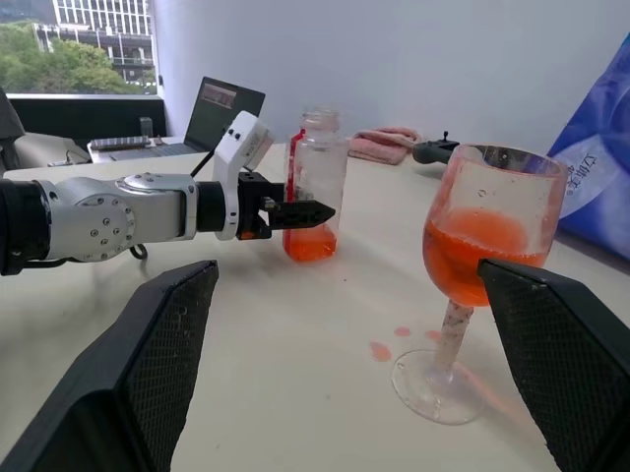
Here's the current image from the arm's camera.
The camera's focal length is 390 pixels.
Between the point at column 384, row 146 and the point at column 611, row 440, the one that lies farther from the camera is the point at column 384, row 146.
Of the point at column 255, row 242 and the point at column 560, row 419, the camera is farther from the point at column 255, row 242.
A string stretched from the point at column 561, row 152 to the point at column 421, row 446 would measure 18.0 inches.
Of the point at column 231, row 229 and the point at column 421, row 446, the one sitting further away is the point at column 231, row 229.
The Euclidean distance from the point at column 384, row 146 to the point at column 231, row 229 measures 21.9 inches.
